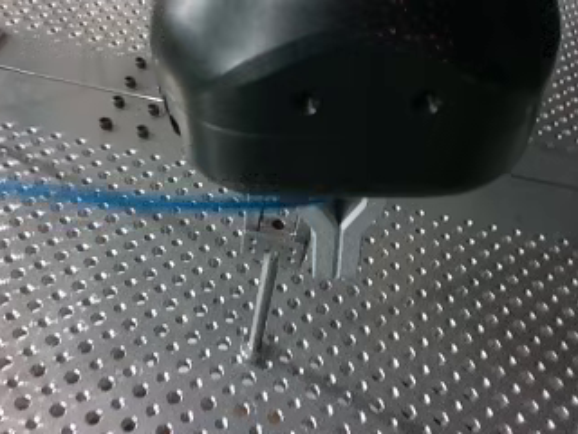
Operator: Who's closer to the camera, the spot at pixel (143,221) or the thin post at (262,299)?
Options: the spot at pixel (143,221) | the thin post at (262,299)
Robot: the thin post at (262,299)
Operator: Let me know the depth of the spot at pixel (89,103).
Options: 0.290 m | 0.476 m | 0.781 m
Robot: 0.476 m
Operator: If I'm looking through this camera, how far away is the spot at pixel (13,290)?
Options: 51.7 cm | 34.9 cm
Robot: 34.9 cm
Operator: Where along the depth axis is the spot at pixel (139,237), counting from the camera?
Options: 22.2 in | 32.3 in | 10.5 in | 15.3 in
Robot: 15.3 in
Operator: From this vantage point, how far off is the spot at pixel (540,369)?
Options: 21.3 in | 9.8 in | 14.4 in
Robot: 14.4 in
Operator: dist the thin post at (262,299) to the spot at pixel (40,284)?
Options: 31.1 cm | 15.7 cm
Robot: 15.7 cm
